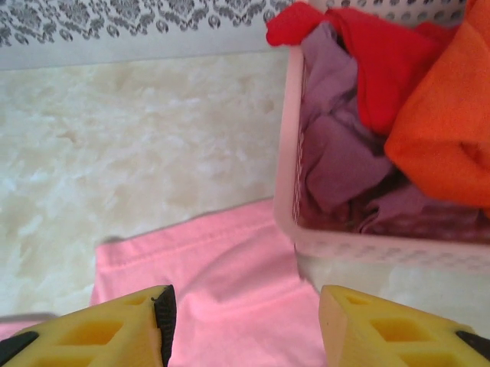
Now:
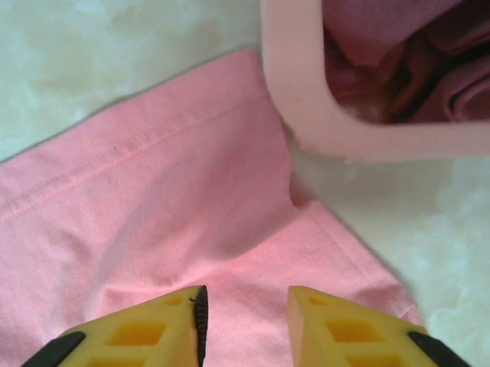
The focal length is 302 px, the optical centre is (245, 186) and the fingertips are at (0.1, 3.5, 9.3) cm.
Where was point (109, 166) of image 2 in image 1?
[197, 244]
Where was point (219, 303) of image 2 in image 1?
[243, 338]
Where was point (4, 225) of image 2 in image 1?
[134, 267]
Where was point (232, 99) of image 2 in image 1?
[268, 221]
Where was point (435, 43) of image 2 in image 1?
[359, 206]
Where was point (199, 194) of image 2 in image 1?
[242, 267]
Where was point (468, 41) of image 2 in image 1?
[369, 206]
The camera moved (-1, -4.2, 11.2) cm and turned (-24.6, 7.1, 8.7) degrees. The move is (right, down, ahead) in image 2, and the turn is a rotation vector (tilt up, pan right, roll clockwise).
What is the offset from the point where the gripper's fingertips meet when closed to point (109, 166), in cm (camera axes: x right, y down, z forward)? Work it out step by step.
Match in image 1: (197, 244)
Lens distortion: small
Without the rotation = (197, 244) rotated by (24.6, -7.1, -8.7) degrees = (156, 122)
Shift in x = 156 − 109 = 47 px
Pixels from centre = 156 − 245 = -89 px
Depth = (focal length × move right − pixels from centre × move ahead) / shift = (302 × (-1) − (-89) × 11.2) / 47 = (-302 − (-996.8)) / 47 = 694.8 / 47 = 14.8 cm
Right of the camera = (x − centre x) × depth / focal length = (109 − 245) × 14.8 / 302 = -6.7 cm
Down from the camera = (y − centre y) × depth / focal length = (166 − 186) × 14.8 / 302 = -1.0 cm
Offset = (right, down, depth) − fingertips = (-6.7, -1.0, 14.8) − (0.1, 3.5, 9.3) = (-6.8, -4.5, 5.5) cm
If I closed now, would that point be between the fingertips? no
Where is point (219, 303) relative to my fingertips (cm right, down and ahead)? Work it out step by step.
Match in image 1: (243, 338)
Lens distortion: small
Without the rotation = (243, 338) rotated by (24.6, -7.1, -8.7) degrees = (219, 199)
Shift in y = 199 − 303 = -104 px
Pixels from centre = 199 − 186 = 13 px
Depth = (focal length × move down − pixels from centre × move ahead) / shift = (302 × (-4.2) − 13 × 11.2) / (-104) = (-1268.4 − 145.6) / (-104) = -1414 / (-104) = 13.6 cm
Right of the camera = (x − centre x) × depth / focal length = (219 − 245) × 13.6 / 302 = -1.2 cm
Down from the camera = (y − centre y) × depth / focal length = (303 − 186) × 13.6 / 302 = 5.3 cm
Offset = (right, down, depth) − fingertips = (-1.2, 5.3, 13.6) − (0.1, 3.5, 9.3) = (-1.3, 1.8, 4.3) cm
If I closed now, would that point be between the fingertips? no
